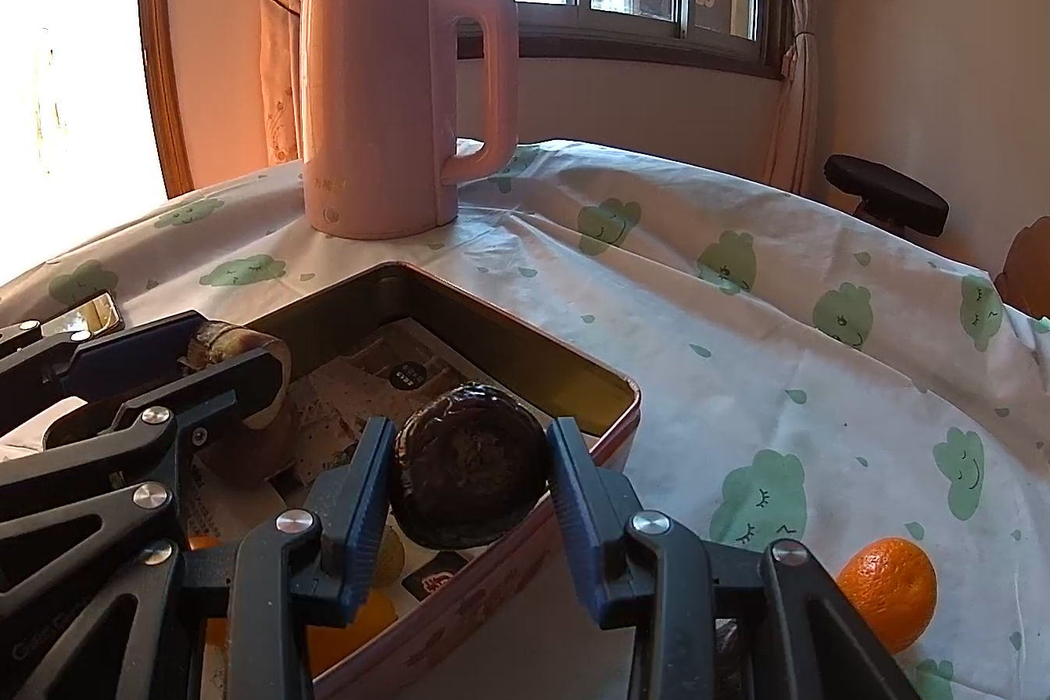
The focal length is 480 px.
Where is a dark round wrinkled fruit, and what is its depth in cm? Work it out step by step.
Location: (468, 474)
Endpoints: (396, 517), (537, 420)
Size in pixels = √((537 - 396)² + (517 - 420)²) = 171 px
Physical size ≈ 4.0 cm
Distance = focal length × physical size / size in pixels = 480 × 4.0 / 171 = 11.2 cm
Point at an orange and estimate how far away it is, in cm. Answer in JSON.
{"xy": [329, 647], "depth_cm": 10.4}
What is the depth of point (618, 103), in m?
1.34
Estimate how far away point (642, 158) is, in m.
0.37
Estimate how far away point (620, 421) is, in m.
0.15
